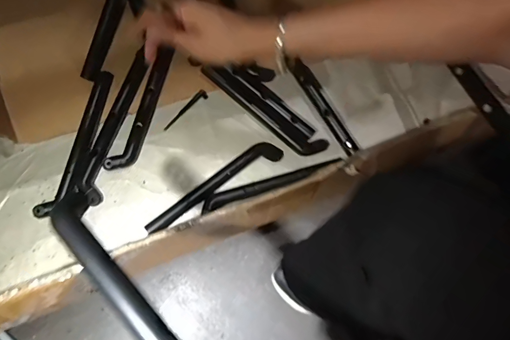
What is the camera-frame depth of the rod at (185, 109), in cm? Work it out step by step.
Edge pixels: (164, 128), (207, 94)
Actual size parallel to the image plane ≈ 9.4 cm
Apparent size = √((207 - 164)² + (128 - 94)²) = 55 px
Focal length ≈ 370 px
Distance = focal length · actual size / apparent size = 370 · 9.4 / 55 = 63.2 cm
